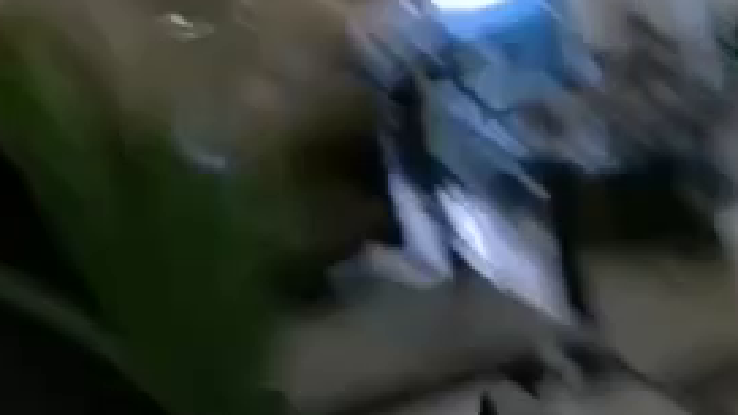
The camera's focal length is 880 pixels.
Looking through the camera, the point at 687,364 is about 364.7 cm away.
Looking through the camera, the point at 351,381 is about 120.7 cm away.
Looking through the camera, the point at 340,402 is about 113.6 cm away.
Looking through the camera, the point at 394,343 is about 134.2 cm away.
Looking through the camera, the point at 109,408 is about 18.4 cm away.
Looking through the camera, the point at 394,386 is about 116.4 cm away.
